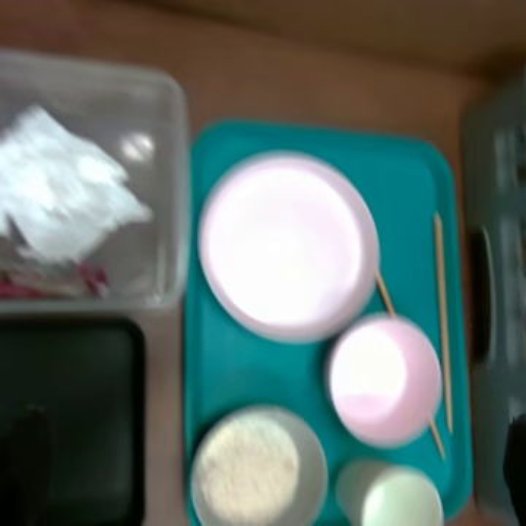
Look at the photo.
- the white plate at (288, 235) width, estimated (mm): 187
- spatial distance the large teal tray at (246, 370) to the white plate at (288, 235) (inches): 5.6
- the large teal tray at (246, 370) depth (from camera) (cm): 46.4
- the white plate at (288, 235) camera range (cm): 49.3
